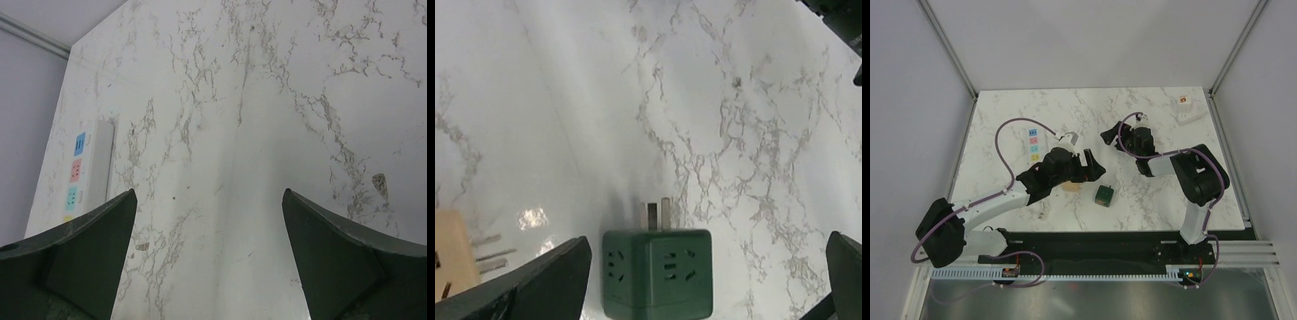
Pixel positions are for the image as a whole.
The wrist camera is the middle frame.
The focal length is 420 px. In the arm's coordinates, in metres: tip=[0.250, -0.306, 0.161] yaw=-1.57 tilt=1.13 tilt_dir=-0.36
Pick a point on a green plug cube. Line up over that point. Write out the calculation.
Green plug cube: at (658, 278)
Spot straight below the gripper: (569, 248)
Offset right in the picture ≈ 0.034 m
Offset up in the picture ≈ -0.018 m
Picture right, in the arm's axes = (cos(yaw), sin(yaw)) = (cos(-1.57), sin(-1.57)) = (0.001, -1.000)
Picture up, in the arm's axes = (-sin(yaw), cos(yaw)) = (1.000, 0.001)
Move = offset right · picture right + offset up · picture up = 0.034 · (0.001, -1.000) + (-0.018) · (1.000, 0.001) = (-0.018, -0.034) m
Goal = tip + move = (0.250, -0.306) + (-0.018, -0.034) = (0.232, -0.340) m
Distance to move = √((-0.018)² + (-0.034)²) = 0.038 m
Lined up already (within 0.02 m)? 0.038 ≥ 0.02, so no
